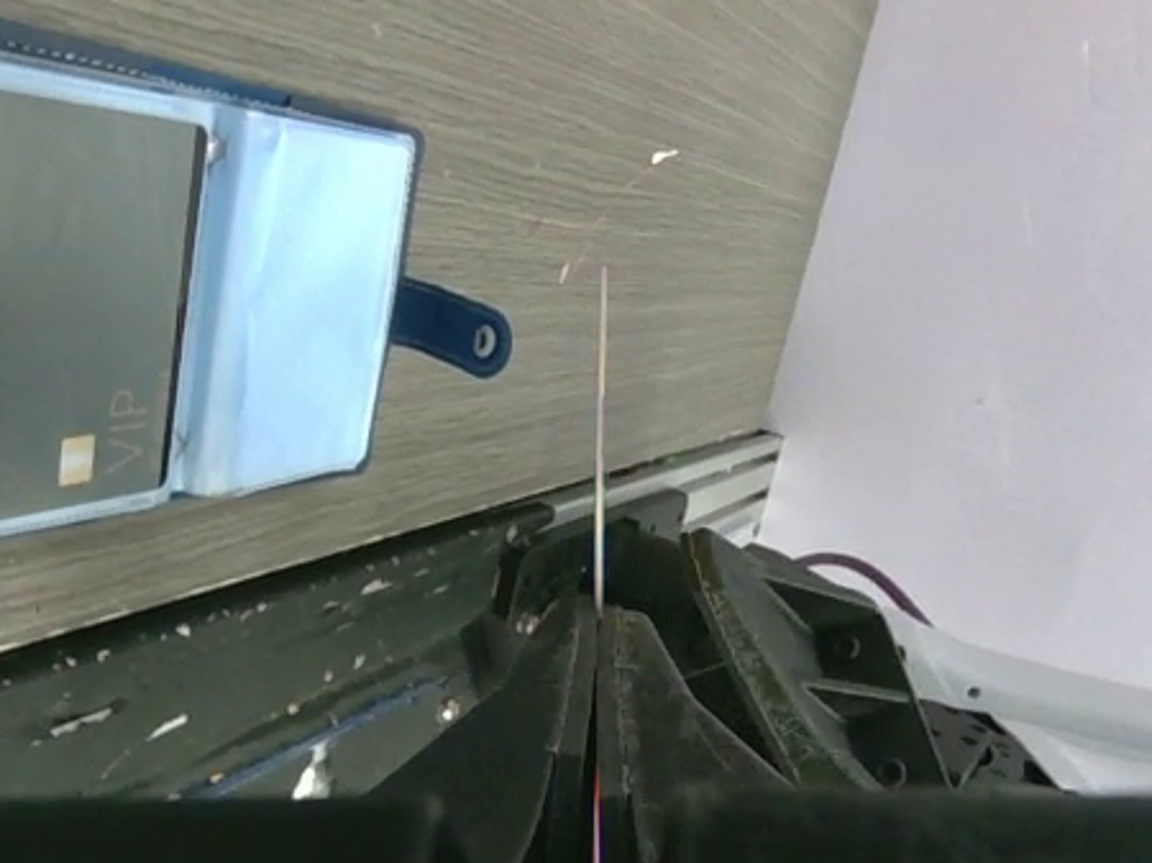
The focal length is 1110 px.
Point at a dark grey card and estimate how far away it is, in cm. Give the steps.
Location: (85, 170)
Edges: (51, 507), (95, 108)
Size in the image = √((95 − 51)² + (507 − 108)²) = 401 px
Real size ≈ 8.4 cm
Depth = focal length × real size ÷ size in the image = 1110 × 8.4 ÷ 401 = 23.3 cm
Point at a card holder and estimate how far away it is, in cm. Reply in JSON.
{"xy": [131, 298], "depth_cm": 24.0}
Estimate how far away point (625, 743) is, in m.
0.095
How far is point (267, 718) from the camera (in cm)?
35.4
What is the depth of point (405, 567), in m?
0.403
